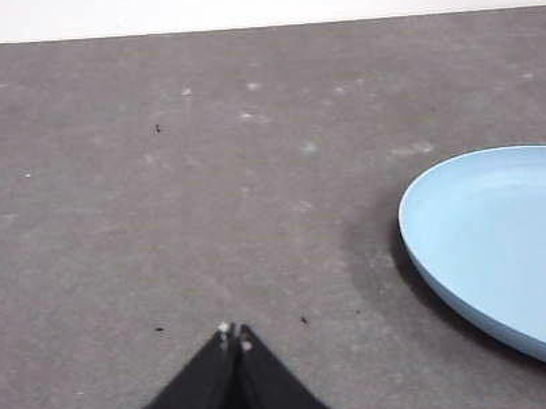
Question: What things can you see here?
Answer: A light blue plate, a grey-brown surface, and dark gripper tips.

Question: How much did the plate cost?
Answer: Can't tell from the photo.

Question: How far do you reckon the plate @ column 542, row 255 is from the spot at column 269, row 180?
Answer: 0.177 metres

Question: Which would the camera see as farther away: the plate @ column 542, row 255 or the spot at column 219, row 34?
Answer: the spot at column 219, row 34

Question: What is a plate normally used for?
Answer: It is normally used for serving or holding food.

